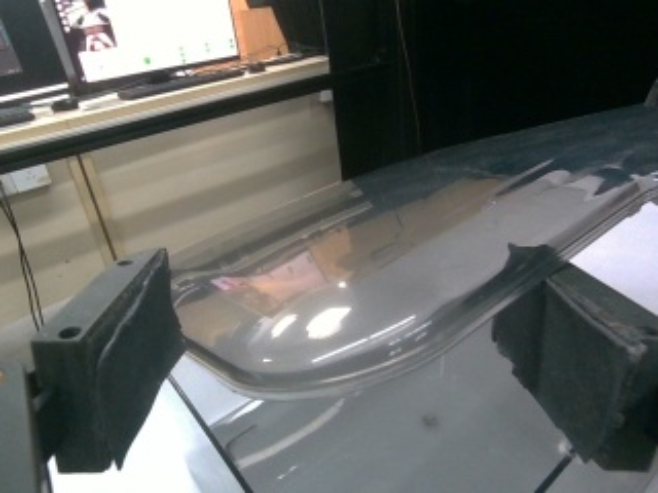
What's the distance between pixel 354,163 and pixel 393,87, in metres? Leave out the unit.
0.250
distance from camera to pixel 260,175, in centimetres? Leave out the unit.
161.5
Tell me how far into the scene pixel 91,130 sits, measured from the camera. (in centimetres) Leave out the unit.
87.5
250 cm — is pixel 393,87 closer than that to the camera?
yes
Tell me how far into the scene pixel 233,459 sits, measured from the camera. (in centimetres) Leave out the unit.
23.0
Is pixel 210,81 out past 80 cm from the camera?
yes
